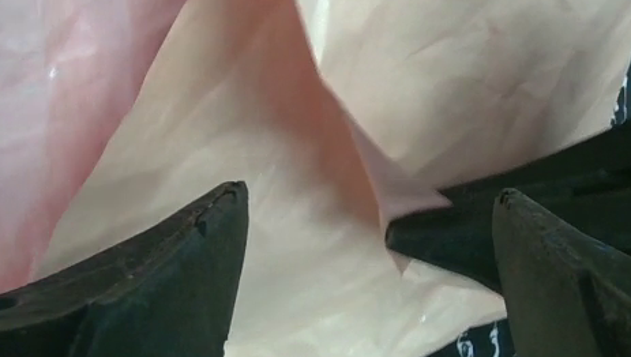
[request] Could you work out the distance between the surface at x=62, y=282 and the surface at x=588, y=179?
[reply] 118 mm.
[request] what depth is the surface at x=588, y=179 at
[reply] 142 mm.
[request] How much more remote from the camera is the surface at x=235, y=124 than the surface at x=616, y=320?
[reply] 114 mm.
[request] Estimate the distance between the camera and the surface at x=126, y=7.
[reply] 170 mm.
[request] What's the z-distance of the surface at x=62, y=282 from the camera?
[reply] 91 mm.
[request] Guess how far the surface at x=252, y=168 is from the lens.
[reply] 196 mm.
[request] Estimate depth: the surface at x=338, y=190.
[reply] 207 mm.
